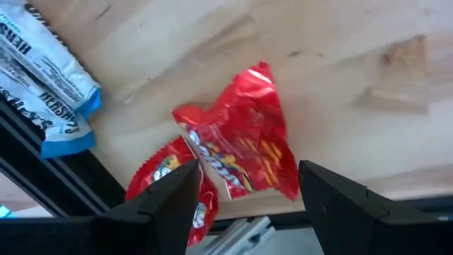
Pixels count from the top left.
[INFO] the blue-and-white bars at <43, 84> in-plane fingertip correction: 11.7cm left; 3.5cm up.
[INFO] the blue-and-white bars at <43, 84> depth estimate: 13.1cm.
